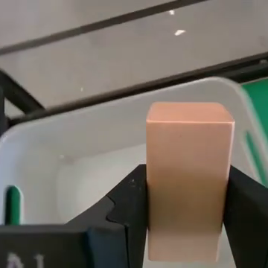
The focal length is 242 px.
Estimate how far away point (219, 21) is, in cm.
139.0
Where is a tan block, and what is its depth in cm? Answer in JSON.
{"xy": [187, 175], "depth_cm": 8.3}
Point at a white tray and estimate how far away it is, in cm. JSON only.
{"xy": [69, 149], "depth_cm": 22.8}
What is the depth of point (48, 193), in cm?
22.3
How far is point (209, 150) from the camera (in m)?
0.080
